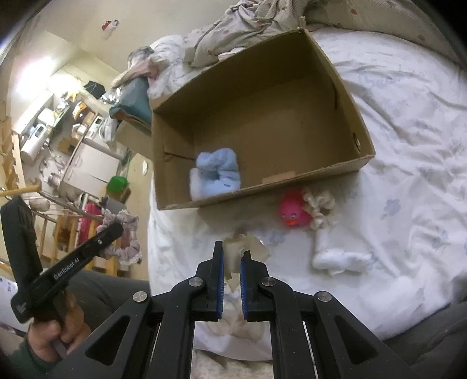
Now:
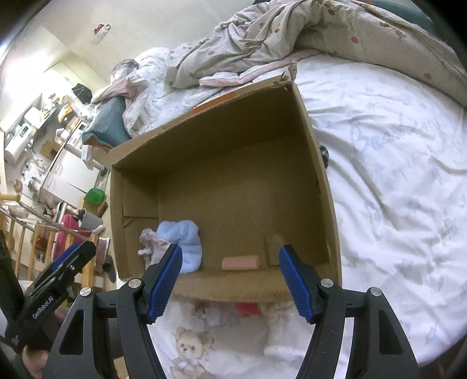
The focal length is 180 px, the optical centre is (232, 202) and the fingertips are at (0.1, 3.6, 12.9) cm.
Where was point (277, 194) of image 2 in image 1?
[304, 118]
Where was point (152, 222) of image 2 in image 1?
[189, 162]
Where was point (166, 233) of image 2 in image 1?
[205, 159]
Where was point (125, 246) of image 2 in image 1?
[165, 179]
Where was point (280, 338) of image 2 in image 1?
[328, 242]
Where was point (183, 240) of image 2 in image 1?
[222, 166]
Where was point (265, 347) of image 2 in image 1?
[313, 257]
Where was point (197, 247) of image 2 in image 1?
[235, 174]
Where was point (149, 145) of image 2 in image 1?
[186, 87]
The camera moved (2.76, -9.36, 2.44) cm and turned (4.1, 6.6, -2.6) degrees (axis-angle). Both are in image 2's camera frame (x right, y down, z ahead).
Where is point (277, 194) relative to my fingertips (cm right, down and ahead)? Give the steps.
In image 1: (304, 118)
Lens distortion: too large to triangulate
Depth ≈ 23.0 cm
Right of the camera ≈ 5.9 cm
Down from the camera ≈ -1.0 cm
From the fingertips = (right, down, depth) - fingertips = (5.9, -1.0, 23.0) - (0.1, 3.6, 12.9) = (5.8, -4.6, 10.1) cm
Between the fingers? no
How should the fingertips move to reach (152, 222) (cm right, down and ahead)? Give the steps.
In image 1: (189, 162)
Lens distortion: too large to triangulate
Depth ≈ 30.5 cm
Right of the camera ≈ -14.5 cm
Down from the camera ≈ 3.7 cm
From the fingertips = (right, down, depth) - fingertips = (-14.5, 3.7, 30.5) - (0.1, 3.6, 12.9) = (-14.6, 0.1, 17.6) cm
Between the fingers? no
